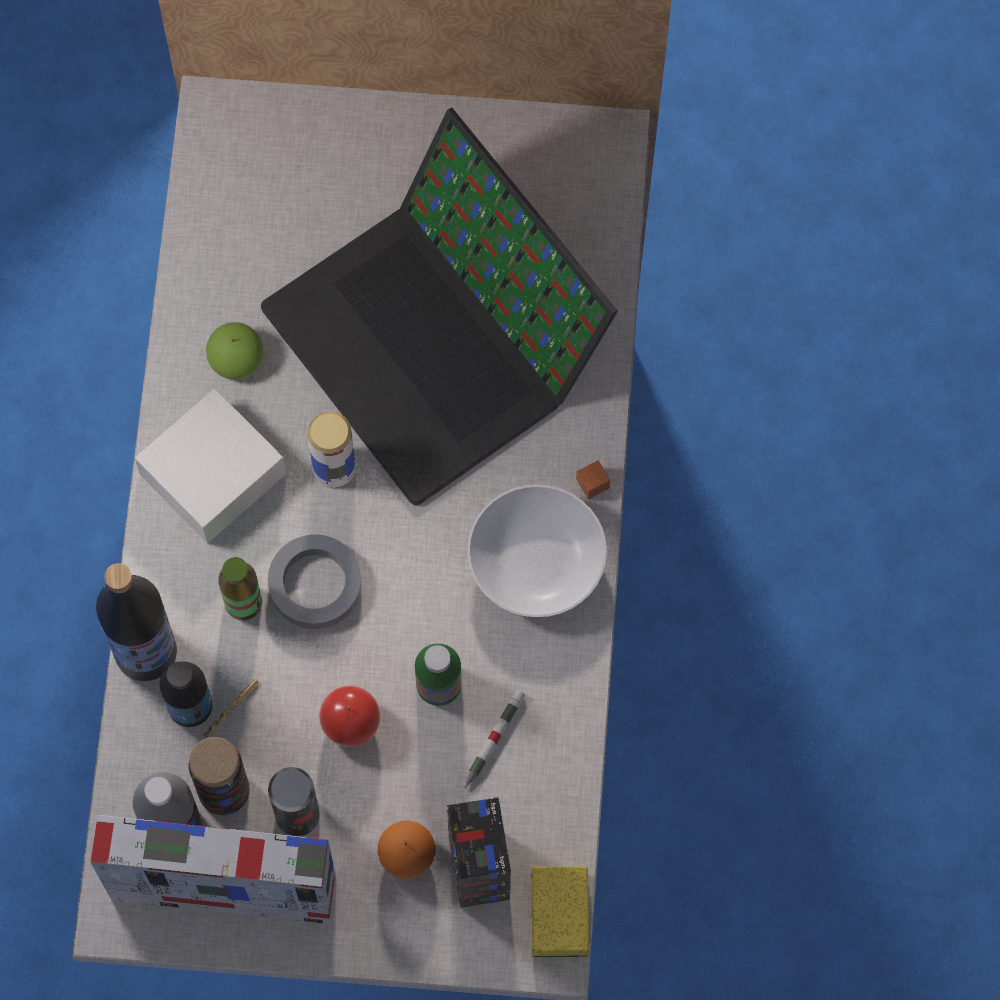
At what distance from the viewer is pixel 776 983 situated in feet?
14.96

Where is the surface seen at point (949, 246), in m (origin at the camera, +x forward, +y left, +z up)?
(4.933, -0.701, 0.395)

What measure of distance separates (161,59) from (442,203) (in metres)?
1.24

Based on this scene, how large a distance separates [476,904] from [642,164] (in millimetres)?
981

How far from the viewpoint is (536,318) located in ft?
12.73

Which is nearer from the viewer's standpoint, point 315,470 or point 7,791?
point 315,470

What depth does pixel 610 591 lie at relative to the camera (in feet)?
12.65

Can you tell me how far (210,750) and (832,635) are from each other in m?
1.37

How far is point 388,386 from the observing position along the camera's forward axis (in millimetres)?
3929

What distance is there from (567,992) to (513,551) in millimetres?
544

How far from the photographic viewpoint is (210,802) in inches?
145.79

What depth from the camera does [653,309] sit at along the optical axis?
489.7cm

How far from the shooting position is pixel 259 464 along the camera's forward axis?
384.2 centimetres

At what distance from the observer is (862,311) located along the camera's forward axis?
4897 millimetres

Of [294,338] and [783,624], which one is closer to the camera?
[294,338]

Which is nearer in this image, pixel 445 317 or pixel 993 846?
pixel 445 317

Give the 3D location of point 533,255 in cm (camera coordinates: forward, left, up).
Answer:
(383.2, -4.1, 29.6)
